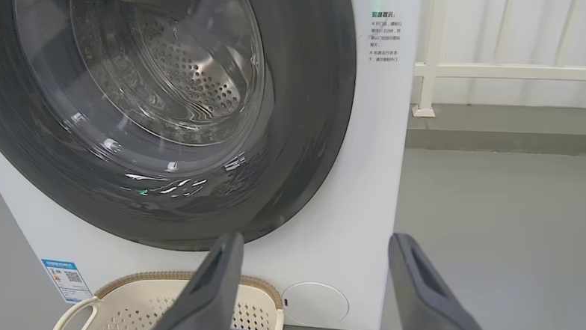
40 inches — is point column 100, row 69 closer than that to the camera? Yes
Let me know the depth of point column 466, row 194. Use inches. 37.2 inches
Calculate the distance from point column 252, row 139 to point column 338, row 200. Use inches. 5.1 inches
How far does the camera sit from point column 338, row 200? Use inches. 18.0 inches
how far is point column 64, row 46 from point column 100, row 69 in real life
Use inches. 1.8 inches
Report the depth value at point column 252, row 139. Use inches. 17.0 inches
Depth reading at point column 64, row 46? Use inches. 18.1 inches
